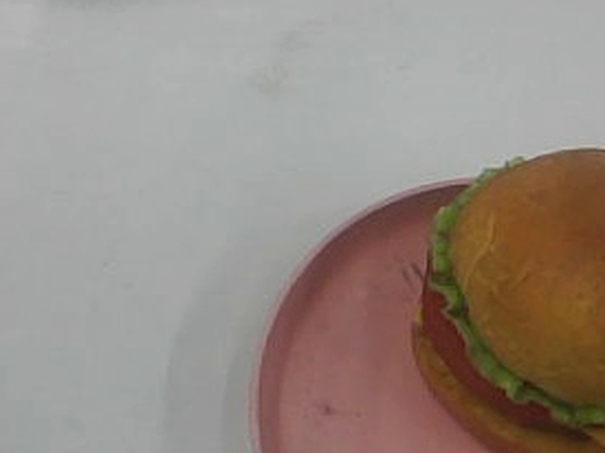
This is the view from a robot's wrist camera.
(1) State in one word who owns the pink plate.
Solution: Unknown
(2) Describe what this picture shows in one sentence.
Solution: A burger with lettuce and a red layer in a bun sits on a round pink plate on a whitish surface, partly cut off by the right edge of the picture.
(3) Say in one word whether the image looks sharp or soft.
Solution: Soft
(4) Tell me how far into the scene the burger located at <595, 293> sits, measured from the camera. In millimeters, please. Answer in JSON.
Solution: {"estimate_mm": 354}
